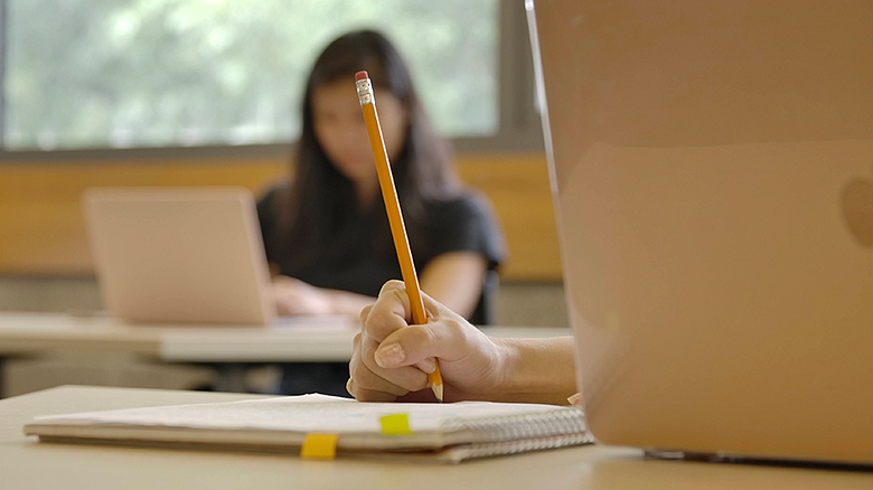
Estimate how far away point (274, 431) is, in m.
0.82
